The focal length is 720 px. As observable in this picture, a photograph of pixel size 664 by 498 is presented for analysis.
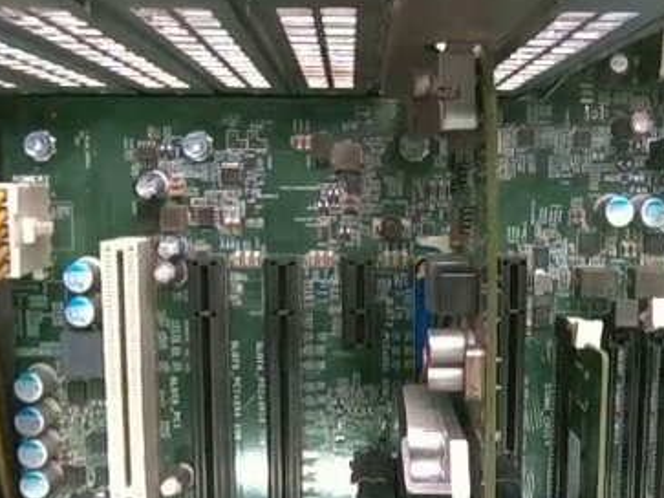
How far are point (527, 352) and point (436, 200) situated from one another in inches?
1.97

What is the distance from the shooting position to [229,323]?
200mm

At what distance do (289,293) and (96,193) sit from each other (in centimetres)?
5.9

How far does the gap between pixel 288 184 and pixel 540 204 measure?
0.228ft

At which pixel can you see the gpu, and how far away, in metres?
(461,453), 0.126 metres

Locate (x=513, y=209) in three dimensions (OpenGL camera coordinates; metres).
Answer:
(0.050, 0.011, -0.196)

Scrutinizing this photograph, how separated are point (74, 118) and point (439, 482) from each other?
0.137 metres

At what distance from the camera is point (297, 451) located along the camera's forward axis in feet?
0.663

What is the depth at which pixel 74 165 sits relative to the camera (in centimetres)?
19.9

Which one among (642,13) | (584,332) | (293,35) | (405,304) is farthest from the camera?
(405,304)

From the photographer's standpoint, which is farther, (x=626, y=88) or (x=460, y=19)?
(x=626, y=88)

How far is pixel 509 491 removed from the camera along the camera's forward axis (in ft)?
0.423

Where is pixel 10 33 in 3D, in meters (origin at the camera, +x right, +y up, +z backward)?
(-0.052, 0.035, -0.121)

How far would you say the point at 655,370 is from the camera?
0.195 m

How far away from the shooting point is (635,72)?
0.626 feet

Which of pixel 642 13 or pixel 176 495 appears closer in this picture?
pixel 642 13

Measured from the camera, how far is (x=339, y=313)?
0.200 metres

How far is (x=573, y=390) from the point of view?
18.7 cm
